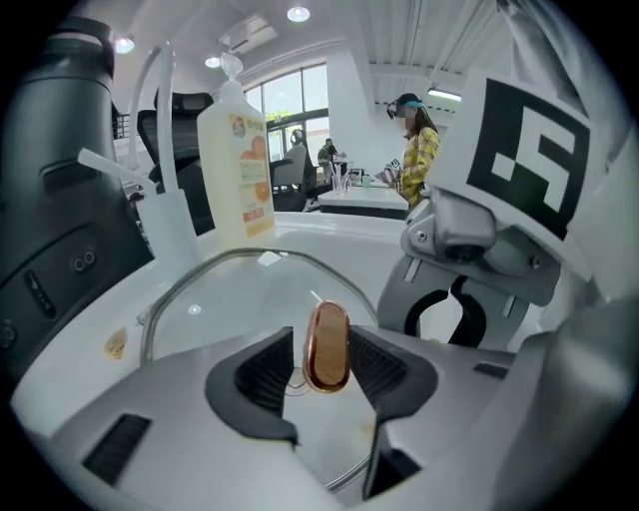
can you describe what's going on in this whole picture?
a gripper is reaching over a white surface, with its dark jaws around the knob of a clear round lid. a pump bottle with an orange-patterned label and a white container with tubes stand nearby, and there's a black and white square marker on the right. behind that is a bright office with desks, chairs, a big window and a person in a yellow plaid shirt.
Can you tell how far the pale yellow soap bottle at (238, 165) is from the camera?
~17 centimetres.
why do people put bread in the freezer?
freezing it slows down staling and mould so it keeps longer.
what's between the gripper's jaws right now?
it's a brown, oval knob with a shiny copper-coloured rim, on top of a clear glass lid.
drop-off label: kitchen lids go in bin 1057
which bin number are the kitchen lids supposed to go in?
they go in bin 1057.
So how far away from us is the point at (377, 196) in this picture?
~72 centimetres.
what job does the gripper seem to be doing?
it looks like it's picking up or putting down a glass lid by its knob.
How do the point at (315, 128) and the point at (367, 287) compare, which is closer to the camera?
The point at (367, 287).
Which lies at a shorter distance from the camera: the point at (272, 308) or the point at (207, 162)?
The point at (207, 162).
